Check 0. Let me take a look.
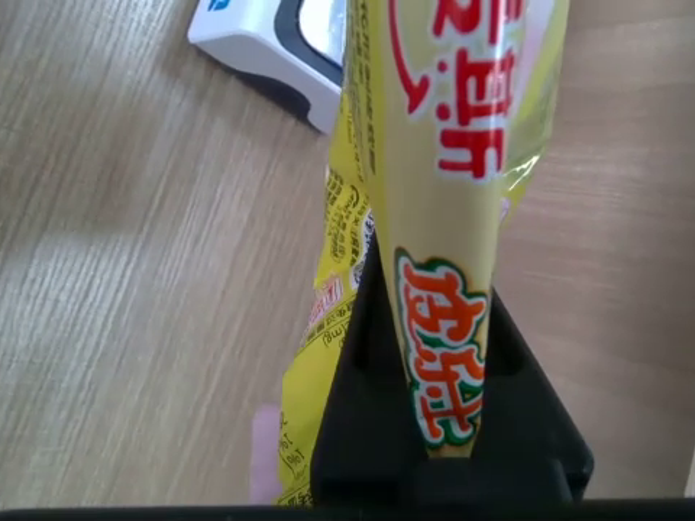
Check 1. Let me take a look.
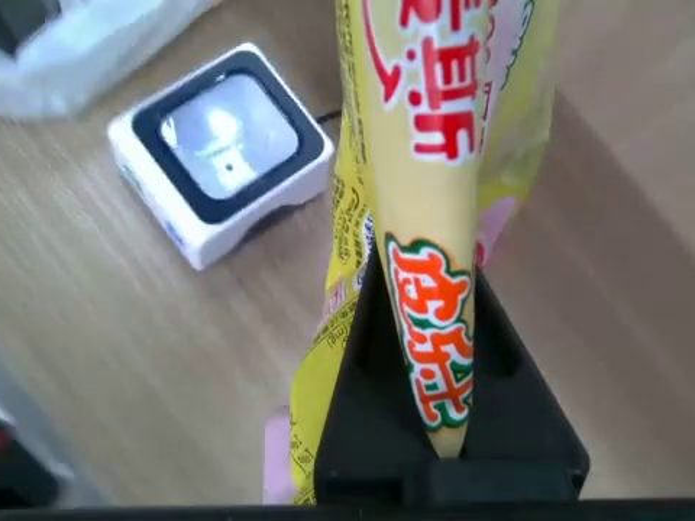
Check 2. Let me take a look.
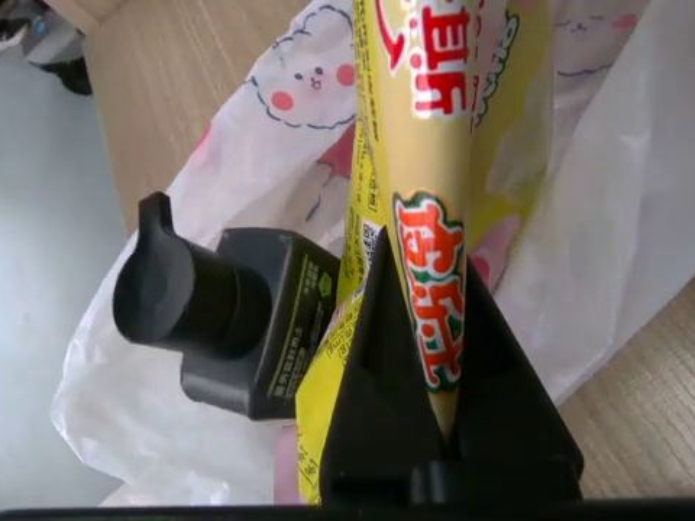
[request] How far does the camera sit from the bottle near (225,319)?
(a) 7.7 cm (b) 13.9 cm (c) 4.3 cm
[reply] b
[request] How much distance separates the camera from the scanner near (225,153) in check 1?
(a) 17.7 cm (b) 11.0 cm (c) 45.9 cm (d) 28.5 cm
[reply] d
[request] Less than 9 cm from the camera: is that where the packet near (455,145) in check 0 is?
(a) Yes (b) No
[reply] a
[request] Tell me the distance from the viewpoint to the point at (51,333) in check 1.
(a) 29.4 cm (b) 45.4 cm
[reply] a
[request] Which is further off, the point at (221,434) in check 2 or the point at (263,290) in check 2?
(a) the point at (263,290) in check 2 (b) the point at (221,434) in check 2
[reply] b
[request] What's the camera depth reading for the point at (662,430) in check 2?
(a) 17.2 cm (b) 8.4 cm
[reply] a
